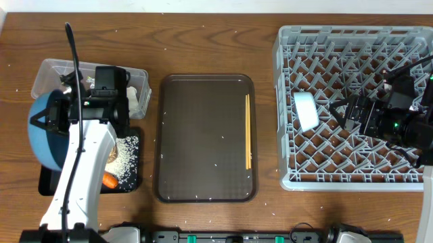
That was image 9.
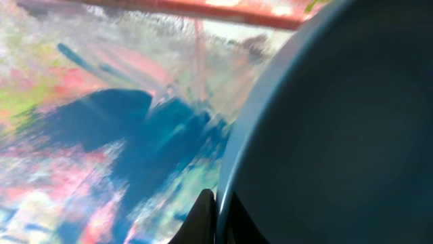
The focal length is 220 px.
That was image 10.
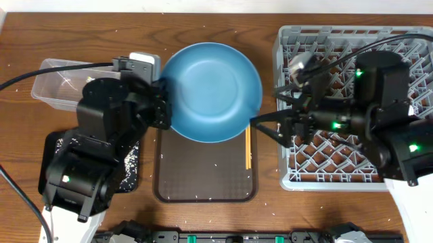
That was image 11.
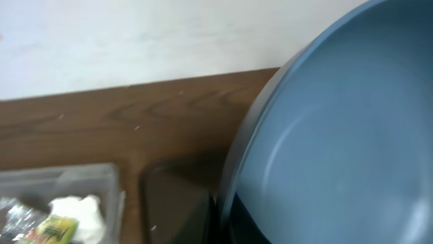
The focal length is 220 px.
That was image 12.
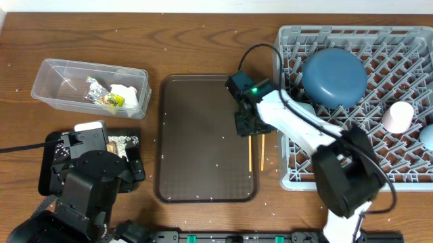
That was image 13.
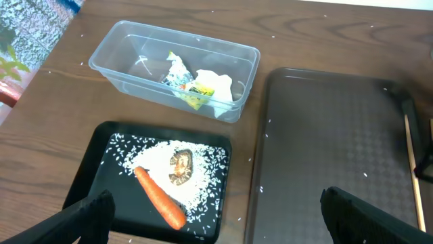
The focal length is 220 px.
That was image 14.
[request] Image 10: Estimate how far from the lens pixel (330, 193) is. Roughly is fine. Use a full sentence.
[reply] By my estimate, pixel (330, 193) is 0.14m from the camera.
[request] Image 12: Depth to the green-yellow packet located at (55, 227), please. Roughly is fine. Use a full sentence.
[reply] By my estimate, the green-yellow packet located at (55, 227) is 0.37m from the camera.
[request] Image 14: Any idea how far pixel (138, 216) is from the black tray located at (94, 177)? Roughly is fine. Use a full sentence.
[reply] As the crow flies, pixel (138, 216) to the black tray located at (94, 177) is 0.12m.
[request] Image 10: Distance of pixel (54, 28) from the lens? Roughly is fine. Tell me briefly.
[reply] Looking through the camera, pixel (54, 28) is about 0.30m away.
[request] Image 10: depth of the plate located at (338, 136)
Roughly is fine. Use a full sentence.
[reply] The distance from the camera to the plate located at (338, 136) is 0.13m.
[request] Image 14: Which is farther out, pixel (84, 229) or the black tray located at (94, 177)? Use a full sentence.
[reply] Comparing the black tray located at (94, 177) and pixel (84, 229), the more distant object is the black tray located at (94, 177).
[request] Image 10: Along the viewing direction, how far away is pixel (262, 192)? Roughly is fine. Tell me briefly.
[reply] Pixel (262, 192) is at a depth of 0.12m.
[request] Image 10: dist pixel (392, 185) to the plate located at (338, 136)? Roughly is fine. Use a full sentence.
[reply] Going straight from pixel (392, 185) to the plate located at (338, 136) covers 0.06m.
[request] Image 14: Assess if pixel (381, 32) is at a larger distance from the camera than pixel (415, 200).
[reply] yes
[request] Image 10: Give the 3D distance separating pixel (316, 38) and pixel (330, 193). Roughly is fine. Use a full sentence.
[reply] The direct distance between pixel (316, 38) and pixel (330, 193) works out to 0.11m.
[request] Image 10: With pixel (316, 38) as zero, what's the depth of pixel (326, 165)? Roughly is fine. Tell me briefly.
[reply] The front-to-back separation from pixel (316, 38) back to pixel (326, 165) is 0.06m.
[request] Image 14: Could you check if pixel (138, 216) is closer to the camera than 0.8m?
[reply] yes
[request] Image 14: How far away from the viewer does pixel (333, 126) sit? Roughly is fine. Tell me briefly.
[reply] Measured from the camera, pixel (333, 126) is 0.44m away.
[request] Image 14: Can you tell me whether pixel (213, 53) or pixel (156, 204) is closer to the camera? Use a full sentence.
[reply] Of pixel (213, 53) and pixel (156, 204), the lower depth value goes to pixel (156, 204).
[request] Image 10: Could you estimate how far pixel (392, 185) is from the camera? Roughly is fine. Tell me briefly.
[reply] The camera is separated from pixel (392, 185) by 0.15m.
